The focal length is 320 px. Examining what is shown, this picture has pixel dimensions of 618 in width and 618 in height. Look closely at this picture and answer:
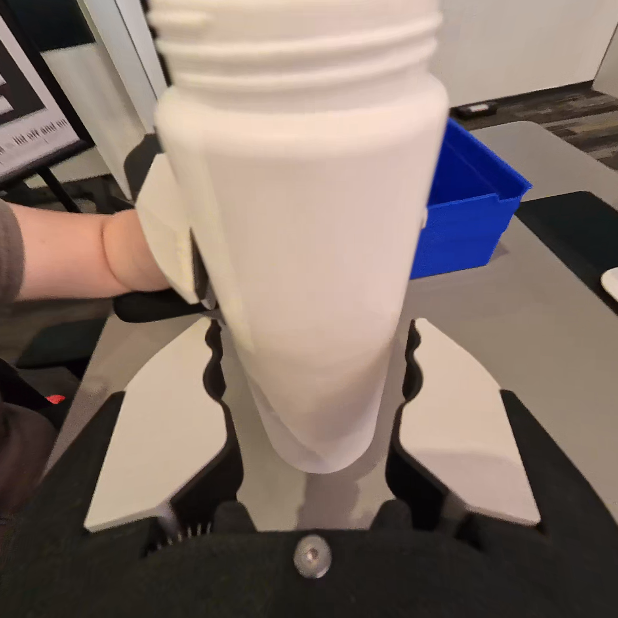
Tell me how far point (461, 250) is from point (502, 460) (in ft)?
1.12

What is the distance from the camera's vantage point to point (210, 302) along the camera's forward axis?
16.0cm

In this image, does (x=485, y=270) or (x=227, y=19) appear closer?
(x=227, y=19)

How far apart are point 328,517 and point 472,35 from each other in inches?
126.79

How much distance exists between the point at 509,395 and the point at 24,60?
98.7cm

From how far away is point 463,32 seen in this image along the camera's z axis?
7.818 ft

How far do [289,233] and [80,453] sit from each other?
0.225 ft

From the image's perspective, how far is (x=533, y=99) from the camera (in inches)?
106.37

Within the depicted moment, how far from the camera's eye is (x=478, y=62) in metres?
2.51

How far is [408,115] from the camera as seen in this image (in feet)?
0.22

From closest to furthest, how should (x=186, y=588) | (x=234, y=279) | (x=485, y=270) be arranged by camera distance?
(x=186, y=588) → (x=234, y=279) → (x=485, y=270)

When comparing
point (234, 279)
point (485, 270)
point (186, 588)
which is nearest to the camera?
point (186, 588)

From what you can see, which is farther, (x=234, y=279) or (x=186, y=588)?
(x=234, y=279)

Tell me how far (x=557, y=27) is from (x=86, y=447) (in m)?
3.60

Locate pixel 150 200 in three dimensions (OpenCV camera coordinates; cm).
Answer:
(-5.9, -4.0, 12.5)

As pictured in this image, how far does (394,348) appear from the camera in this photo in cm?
33.0

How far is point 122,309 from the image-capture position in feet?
1.39

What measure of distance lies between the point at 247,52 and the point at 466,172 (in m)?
0.44

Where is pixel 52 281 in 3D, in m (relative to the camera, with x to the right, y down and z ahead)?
(-0.286, -0.028, 0.369)

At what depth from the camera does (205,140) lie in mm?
70

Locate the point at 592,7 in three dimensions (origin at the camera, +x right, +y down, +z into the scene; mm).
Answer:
(1978, -2085, 2352)

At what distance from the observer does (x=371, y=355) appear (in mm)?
115
